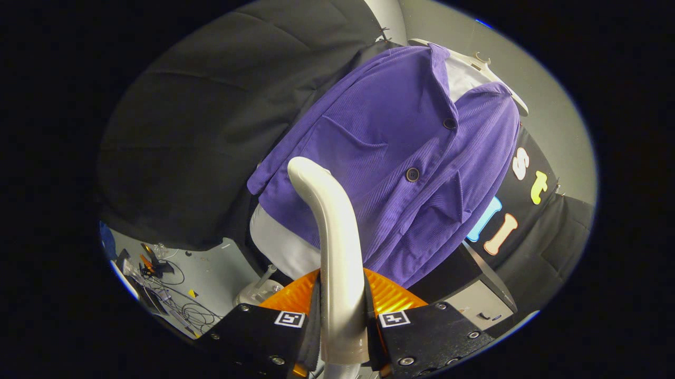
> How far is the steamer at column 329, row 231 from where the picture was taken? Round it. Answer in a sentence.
Relative to the camera, the steamer at column 329, row 231 sits at a depth of 12 cm.
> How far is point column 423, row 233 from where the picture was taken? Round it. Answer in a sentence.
Relative to the camera, point column 423, row 233 sits at a depth of 23 cm.
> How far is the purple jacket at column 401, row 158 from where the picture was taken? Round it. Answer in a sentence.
Relative to the camera, the purple jacket at column 401, row 158 sits at a depth of 23 cm.
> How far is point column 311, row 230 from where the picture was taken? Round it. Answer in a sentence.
Relative to the camera, point column 311, row 230 sits at a depth of 25 cm.
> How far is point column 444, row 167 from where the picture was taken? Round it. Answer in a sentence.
Relative to the camera, point column 444, row 167 sits at a depth of 21 cm.
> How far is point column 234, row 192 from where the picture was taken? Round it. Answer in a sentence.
Relative to the camera, point column 234, row 192 sits at a depth of 76 cm.
